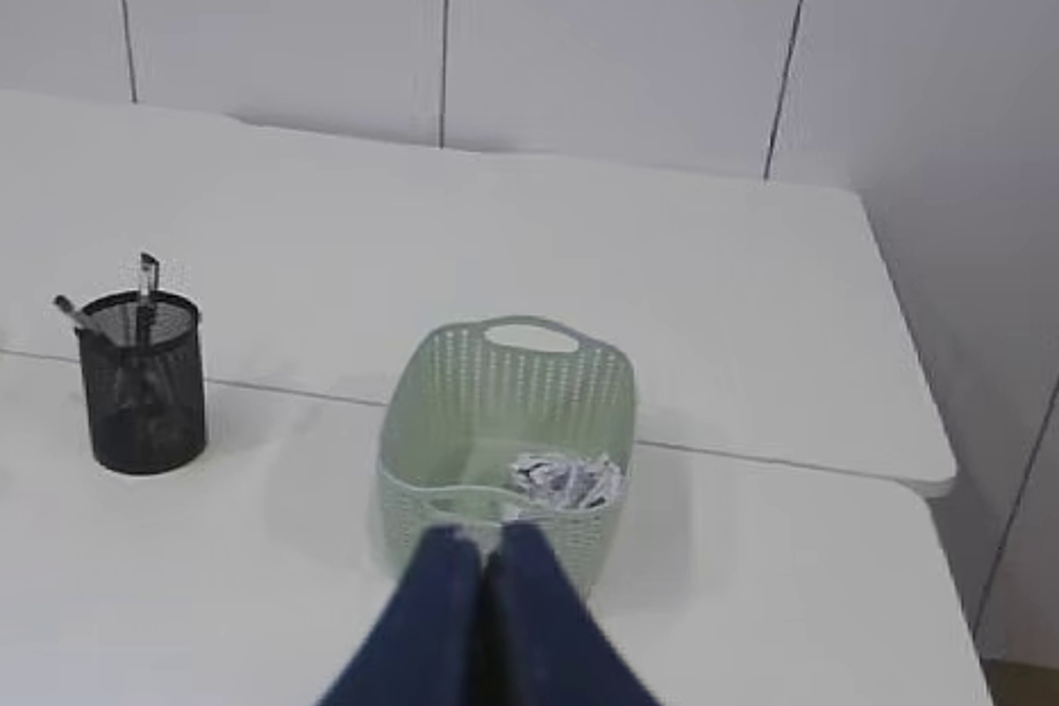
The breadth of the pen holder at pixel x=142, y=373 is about 0.076m.
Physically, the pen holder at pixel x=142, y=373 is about 0.128m in length.
